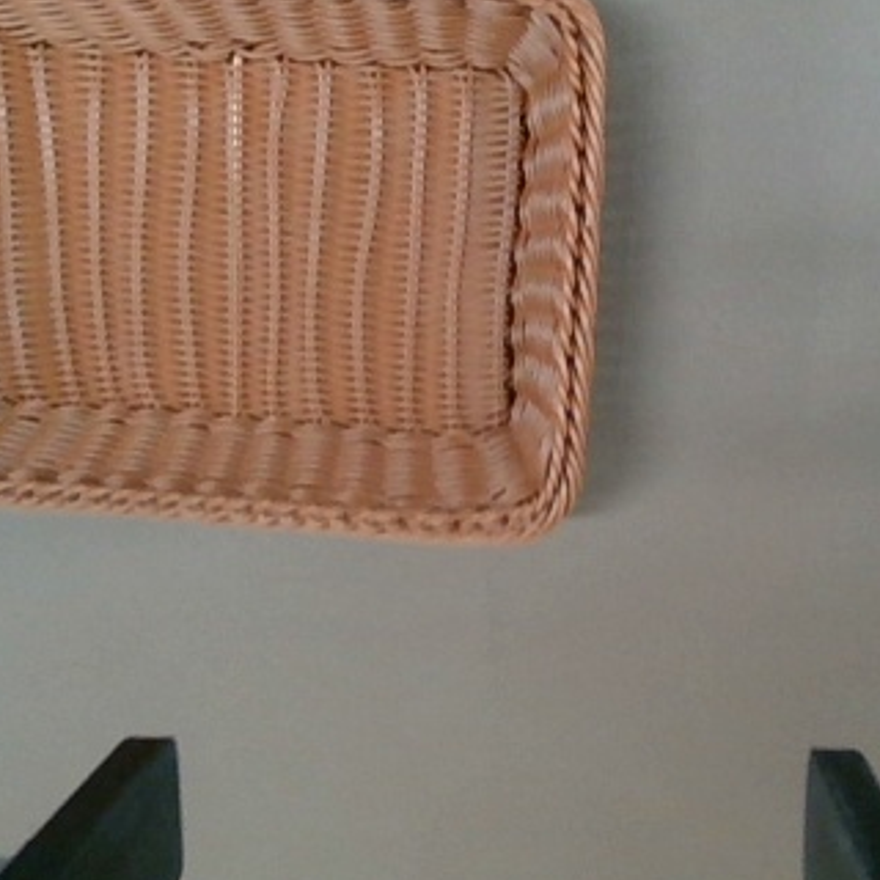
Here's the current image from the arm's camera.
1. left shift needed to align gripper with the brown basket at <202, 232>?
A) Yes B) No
A
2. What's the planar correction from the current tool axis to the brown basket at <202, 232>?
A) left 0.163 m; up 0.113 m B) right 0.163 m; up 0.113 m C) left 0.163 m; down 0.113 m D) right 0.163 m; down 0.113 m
A
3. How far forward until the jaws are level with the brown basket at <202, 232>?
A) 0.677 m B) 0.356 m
B
